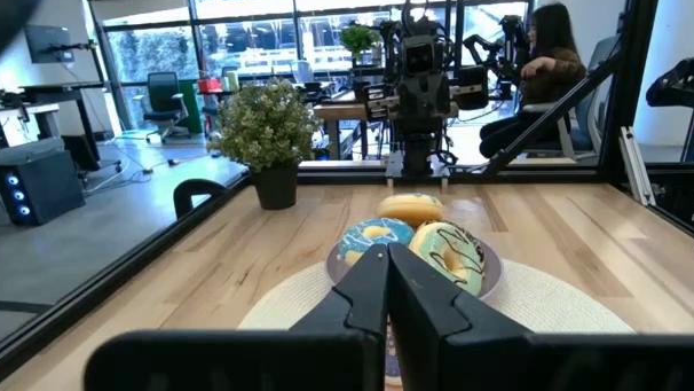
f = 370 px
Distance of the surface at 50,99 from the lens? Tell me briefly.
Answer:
Roughly 340 centimetres.
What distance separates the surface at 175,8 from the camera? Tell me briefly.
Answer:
It's 407 centimetres away.
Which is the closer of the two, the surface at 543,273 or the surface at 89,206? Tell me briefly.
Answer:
Going with the surface at 543,273.
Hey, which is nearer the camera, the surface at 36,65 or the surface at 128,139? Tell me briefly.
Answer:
The surface at 36,65, by the look of it.
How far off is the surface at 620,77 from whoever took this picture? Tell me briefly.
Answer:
Roughly 64 centimetres from the viewpoint.
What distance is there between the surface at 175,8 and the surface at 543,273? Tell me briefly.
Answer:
Just about 472 centimetres.
